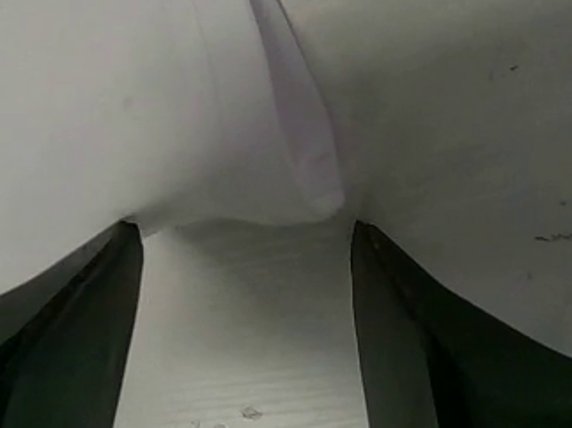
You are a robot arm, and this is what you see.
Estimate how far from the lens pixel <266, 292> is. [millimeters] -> ~163 mm.
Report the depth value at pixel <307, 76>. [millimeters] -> ~128 mm.
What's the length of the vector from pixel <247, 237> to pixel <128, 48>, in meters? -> ~0.05 m.
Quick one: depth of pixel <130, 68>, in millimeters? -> ~136 mm.
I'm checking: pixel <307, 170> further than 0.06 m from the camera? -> Yes.
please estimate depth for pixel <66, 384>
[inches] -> ~4 in.
